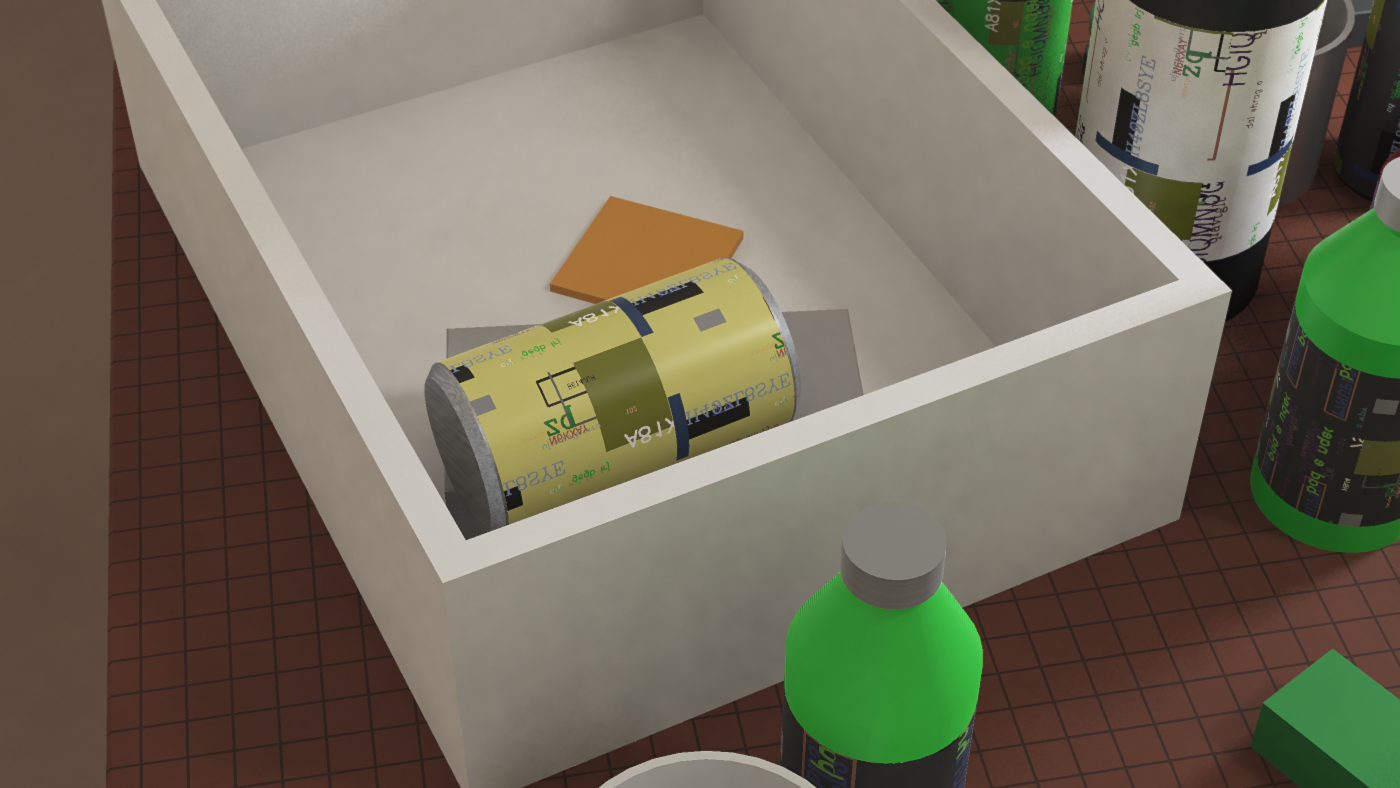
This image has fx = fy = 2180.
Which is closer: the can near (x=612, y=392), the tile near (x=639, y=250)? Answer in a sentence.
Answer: I'd say the can.
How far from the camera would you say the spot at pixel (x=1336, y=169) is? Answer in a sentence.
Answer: I'd estimate 100.0 cm.
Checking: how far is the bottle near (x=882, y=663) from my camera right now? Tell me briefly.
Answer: Around 63.3 cm.
